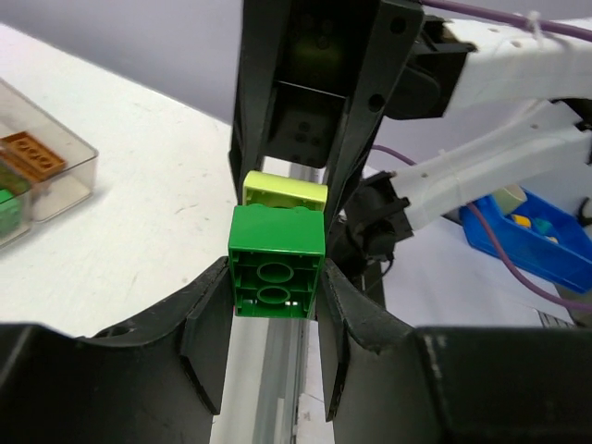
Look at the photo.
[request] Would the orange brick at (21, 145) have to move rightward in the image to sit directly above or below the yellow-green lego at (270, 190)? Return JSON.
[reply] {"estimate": "yes"}
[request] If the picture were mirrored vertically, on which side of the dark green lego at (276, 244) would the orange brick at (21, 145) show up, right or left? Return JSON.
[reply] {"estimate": "left"}
